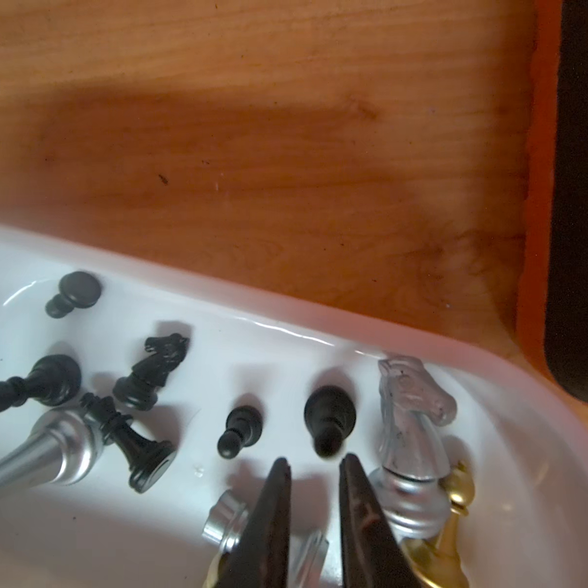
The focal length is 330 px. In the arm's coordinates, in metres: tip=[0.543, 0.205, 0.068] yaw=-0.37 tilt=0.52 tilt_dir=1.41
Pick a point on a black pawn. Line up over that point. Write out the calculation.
Black pawn: at (330, 416)
Going straight down, the gripper lands at: (326, 441)
Gap right in the image ≈ 0.002 m
Gap up in the image ≈ 0.007 m
Image right, in the arm's axes = (cos(yaw), sin(yaw)) = (cos(-0.37), sin(-0.37)) = (0.932, -0.362)
Image up, in the arm's axes = (-sin(yaw), cos(yaw)) = (0.362, 0.932)
Move = gap right · image right + gap up · image up = 0.002 · (0.932, -0.362) + 0.007 · (0.362, 0.932) = (0.004, 0.006) m
Target = tip + move = (0.543, 0.205) + (0.004, 0.006) = (0.547, 0.211) m
Distance to move = √(0.004² + 0.006²) = 0.007 m
Lined up to begin with (within 0.02 m)? 0.007 < 0.02, so yes
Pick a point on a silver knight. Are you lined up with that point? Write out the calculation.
Silver knight: at (411, 411)
Going straight down, the gripper lands at: (326, 441)
Gap right in the image ≈ 0.030 m
Gap up in the image ≈ 0.011 m
Image right, in the arm's axes = (cos(yaw), sin(yaw)) = (cos(-0.37), sin(-0.37)) = (0.932, -0.362)
Image up, in the arm's axes = (-sin(yaw), cos(yaw)) = (0.362, 0.932)
Move = gap right · image right + gap up · image up = 0.030 · (0.932, -0.362) + 0.011 · (0.362, 0.932) = (0.032, -0.001) m
Target = tip + move = (0.543, 0.205) + (0.032, -0.001) = (0.575, 0.204) m
Distance to move = √(0.032² + (-0.001)²) = 0.032 m
Lined up (within 0.02 m)? 0.032 ≥ 0.02, so no
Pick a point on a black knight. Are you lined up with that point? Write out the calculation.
Black knight: at (155, 370)
Going straight down, the gripper lands at: (326, 441)
Gap right in the image ≈ -0.072 m
Gap up in the image ≈ 0.020 m
Image right, in the arm's axes = (cos(yaw), sin(yaw)) = (cos(-0.37), sin(-0.37)) = (0.932, -0.362)
Image up, in the arm's axes = (-sin(yaw), cos(yaw)) = (0.362, 0.932)
Move = gap right · image right + gap up · image up = -0.072 · (0.932, -0.362) + 0.020 · (0.362, 0.932) = (-0.060, 0.045) m
Target = tip + move = (0.543, 0.205) + (-0.060, 0.045) = (0.483, 0.250) m
Distance to move = √((-0.060)² + 0.045²) = 0.075 m
Lined up (within 0.02 m)? 0.075 ≥ 0.02, so no
